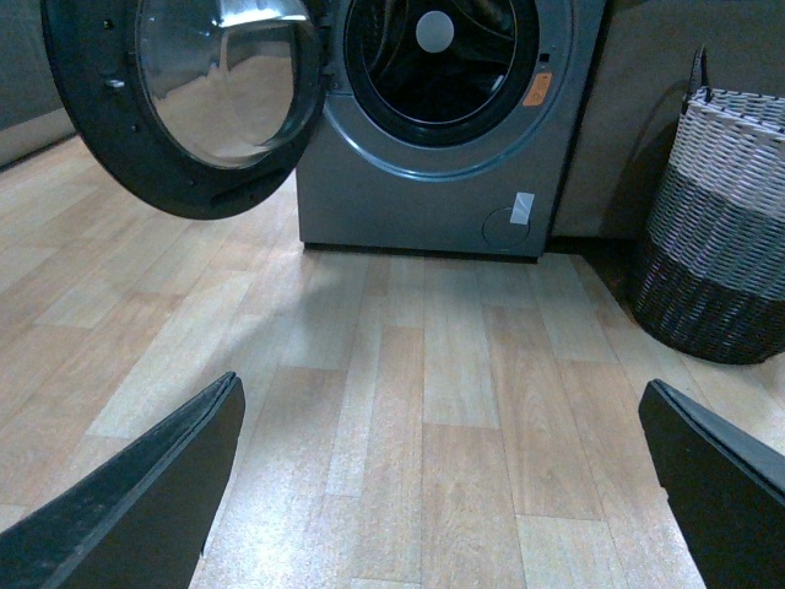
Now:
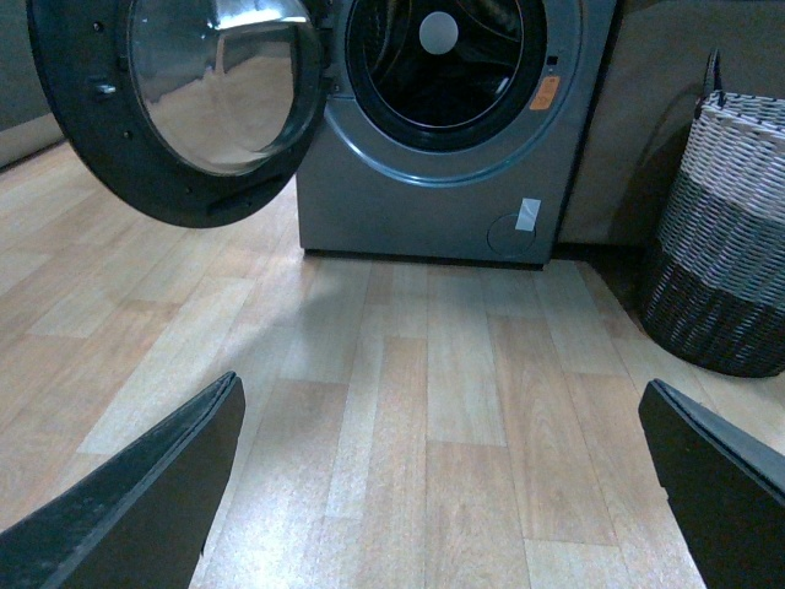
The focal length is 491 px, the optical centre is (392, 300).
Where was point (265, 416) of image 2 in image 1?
[267, 401]
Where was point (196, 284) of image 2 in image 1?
[199, 276]
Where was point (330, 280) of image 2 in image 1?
[329, 272]
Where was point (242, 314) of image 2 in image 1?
[243, 305]
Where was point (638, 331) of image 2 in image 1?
[629, 321]
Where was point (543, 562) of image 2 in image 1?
[534, 535]
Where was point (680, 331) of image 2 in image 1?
[669, 320]
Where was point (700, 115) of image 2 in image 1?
[687, 111]
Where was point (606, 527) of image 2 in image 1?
[594, 503]
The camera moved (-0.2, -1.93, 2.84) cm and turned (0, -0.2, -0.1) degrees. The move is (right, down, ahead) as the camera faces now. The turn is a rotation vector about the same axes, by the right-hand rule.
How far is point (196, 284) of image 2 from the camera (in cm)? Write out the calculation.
Same point in image 1: (199, 276)
Lens distortion: small
With the camera's turn undone = (199, 276) rotated by (0, 0.2, 0.1) degrees = (201, 276)
Shift in y = 276 - 284 = -8 px, too small to triangulate
Depth ≈ 107.7 cm
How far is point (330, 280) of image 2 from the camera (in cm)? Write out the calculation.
Same point in image 1: (329, 272)
Lens distortion: small
With the camera's turn undone = (329, 272) rotated by (0, 0.2, 0.1) degrees = (331, 272)
Shift in y = 272 - 280 = -8 px, too small to triangulate
Depth ≈ 112.8 cm
